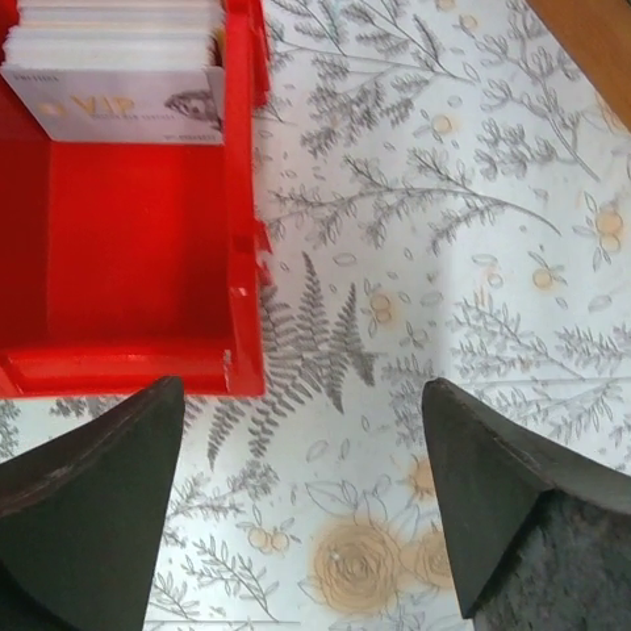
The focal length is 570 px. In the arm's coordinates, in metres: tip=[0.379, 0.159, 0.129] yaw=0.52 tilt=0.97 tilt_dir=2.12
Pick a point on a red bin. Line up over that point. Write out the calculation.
Red bin: at (92, 242)
Going straight down, the gripper lands at: (316, 385)
Error right in the picture ≈ -0.111 m
Error up in the picture ≈ 0.070 m
Picture right, in the arm's axes = (cos(yaw), sin(yaw)) = (cos(0.52), sin(0.52)) = (0.868, 0.497)
Picture up, in the arm's axes = (-sin(yaw), cos(yaw)) = (-0.497, 0.868)
Move = error right × picture right + error up × picture up = -0.111 × (0.868, 0.497) + 0.070 × (-0.497, 0.868) = (-0.131, 0.006) m
Target = tip + move = (0.379, 0.159) + (-0.131, 0.006) = (0.248, 0.165) m
Length of the move = √((-0.131)² + 0.006²) = 0.131 m
Lined up to begin with (within 0.02 m)? 0.131 ≥ 0.02, so no
